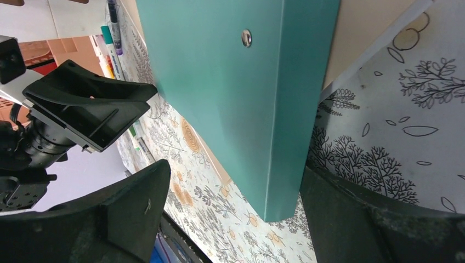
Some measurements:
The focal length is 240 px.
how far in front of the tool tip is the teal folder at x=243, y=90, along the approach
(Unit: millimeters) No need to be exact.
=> 18 millimetres
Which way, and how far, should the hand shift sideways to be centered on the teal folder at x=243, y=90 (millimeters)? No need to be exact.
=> Right by 5 millimetres
